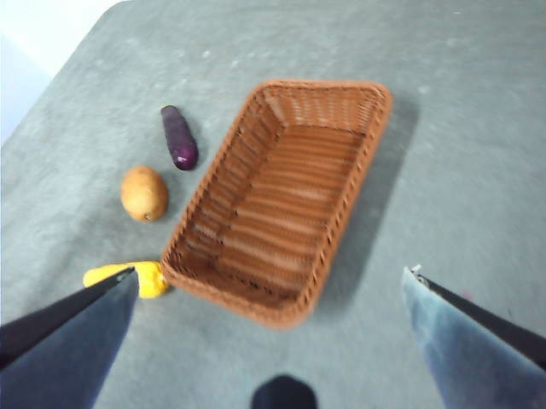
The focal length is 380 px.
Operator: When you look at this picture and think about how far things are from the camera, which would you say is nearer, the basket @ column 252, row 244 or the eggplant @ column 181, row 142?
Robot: basket
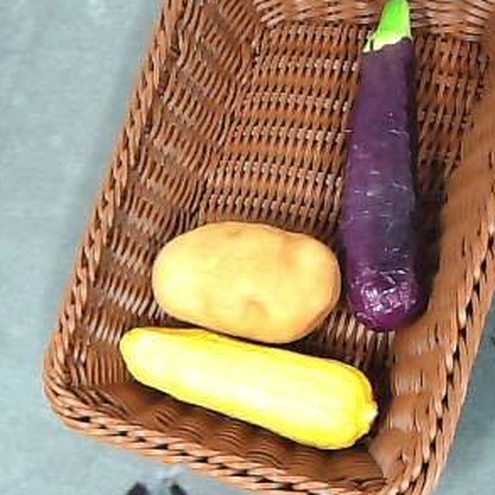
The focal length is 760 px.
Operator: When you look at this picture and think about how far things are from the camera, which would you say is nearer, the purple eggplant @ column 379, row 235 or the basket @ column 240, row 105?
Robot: purple eggplant
